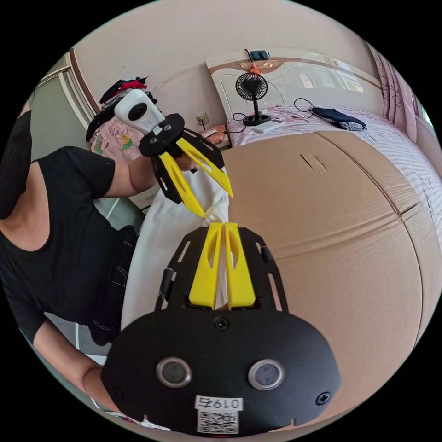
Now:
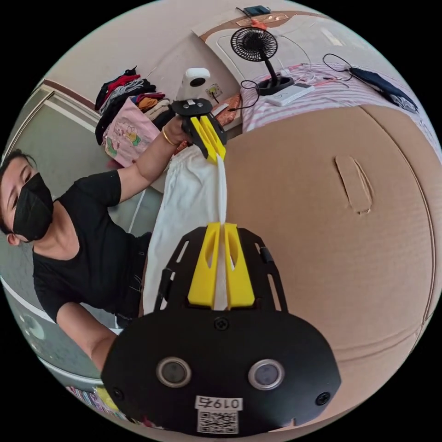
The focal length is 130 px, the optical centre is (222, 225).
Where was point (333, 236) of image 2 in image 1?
[312, 183]
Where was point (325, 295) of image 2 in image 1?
[323, 206]
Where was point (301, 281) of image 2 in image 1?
[307, 202]
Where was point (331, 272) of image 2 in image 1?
[320, 196]
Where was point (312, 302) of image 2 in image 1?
[319, 210]
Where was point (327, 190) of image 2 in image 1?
[302, 167]
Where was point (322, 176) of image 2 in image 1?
[298, 162]
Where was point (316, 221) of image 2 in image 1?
[301, 178]
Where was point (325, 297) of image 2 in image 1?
[324, 206]
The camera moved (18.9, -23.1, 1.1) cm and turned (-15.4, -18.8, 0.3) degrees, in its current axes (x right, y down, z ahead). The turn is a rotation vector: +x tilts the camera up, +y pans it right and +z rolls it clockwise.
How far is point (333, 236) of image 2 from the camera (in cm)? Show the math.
Match in image 1: (312, 183)
Lens distortion: too large to triangulate
Depth ~ 17.9 cm
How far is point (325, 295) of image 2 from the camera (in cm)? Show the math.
Match in image 1: (323, 206)
Lens distortion: too large to triangulate
Depth ~ 15.5 cm
